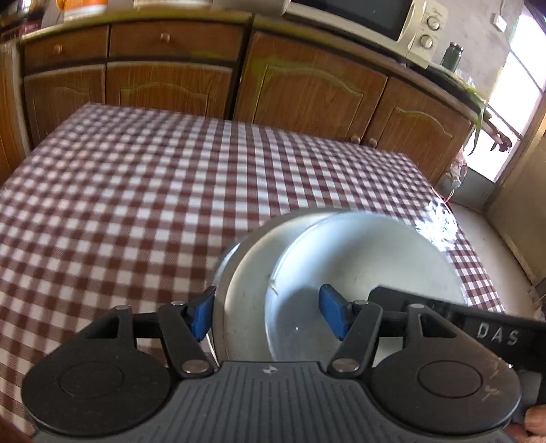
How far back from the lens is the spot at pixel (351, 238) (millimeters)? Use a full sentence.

Along the camera's viewing axis, the spot at pixel (351, 238) is 166 millimeters out.

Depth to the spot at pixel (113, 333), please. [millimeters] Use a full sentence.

From the viewpoint of this photo, the spot at pixel (113, 333) is 77 millimeters away.

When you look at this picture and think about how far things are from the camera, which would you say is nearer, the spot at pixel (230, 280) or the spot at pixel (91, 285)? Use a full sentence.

In the comparison between the spot at pixel (230, 280) and the spot at pixel (91, 285), the closer to the camera is the spot at pixel (230, 280).

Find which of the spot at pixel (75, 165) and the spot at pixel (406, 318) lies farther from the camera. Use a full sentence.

When the spot at pixel (75, 165) and the spot at pixel (406, 318) are compared by camera distance, the farther is the spot at pixel (75, 165).

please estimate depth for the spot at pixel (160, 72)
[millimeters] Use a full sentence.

The camera is separated from the spot at pixel (160, 72) by 530 millimeters.

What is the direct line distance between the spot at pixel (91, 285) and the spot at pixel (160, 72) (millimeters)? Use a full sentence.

From the spot at pixel (91, 285) to the spot at pixel (160, 72) it is 586 millimeters.

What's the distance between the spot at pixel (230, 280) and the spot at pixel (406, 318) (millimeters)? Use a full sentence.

The vector from the spot at pixel (230, 280) to the spot at pixel (406, 318) has a length of 86 millimeters.

